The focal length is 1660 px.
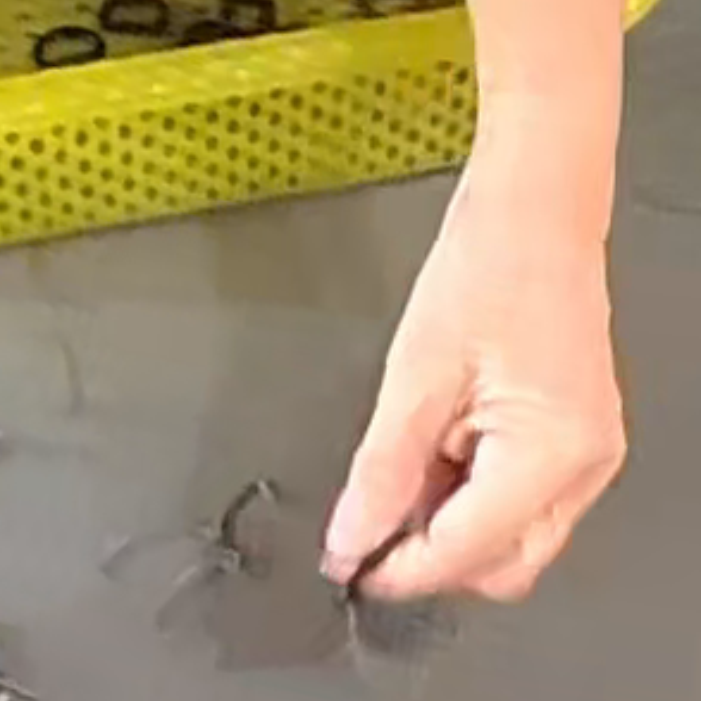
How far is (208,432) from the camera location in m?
0.542

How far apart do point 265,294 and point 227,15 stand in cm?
15.4

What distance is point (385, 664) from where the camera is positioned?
19.35 inches

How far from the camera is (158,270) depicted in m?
0.587

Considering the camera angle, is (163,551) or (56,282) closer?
(163,551)

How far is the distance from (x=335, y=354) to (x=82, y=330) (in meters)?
0.087

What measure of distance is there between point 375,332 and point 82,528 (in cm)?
12.8

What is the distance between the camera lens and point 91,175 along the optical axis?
57.7cm

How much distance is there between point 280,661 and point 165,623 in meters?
0.037

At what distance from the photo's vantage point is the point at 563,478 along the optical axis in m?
0.439

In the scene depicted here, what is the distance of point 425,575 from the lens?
44.5 cm

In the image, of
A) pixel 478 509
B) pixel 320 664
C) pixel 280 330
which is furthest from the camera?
pixel 280 330

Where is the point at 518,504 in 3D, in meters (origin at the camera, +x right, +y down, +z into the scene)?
(0.045, 0.041, 0.440)

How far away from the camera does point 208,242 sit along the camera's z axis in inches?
23.48

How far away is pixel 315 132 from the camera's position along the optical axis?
591 millimetres

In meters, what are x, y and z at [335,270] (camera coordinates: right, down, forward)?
(-0.006, -0.029, 0.602)

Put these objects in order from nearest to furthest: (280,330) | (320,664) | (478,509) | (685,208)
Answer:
1. (478,509)
2. (320,664)
3. (280,330)
4. (685,208)

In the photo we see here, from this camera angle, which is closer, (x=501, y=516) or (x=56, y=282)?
(x=501, y=516)

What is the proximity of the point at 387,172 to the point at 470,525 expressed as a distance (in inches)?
8.29

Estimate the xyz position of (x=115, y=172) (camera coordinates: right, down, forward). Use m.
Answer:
(-0.082, -0.062, 0.580)

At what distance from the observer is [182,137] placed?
22.48 inches

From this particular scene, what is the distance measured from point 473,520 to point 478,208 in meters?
0.085
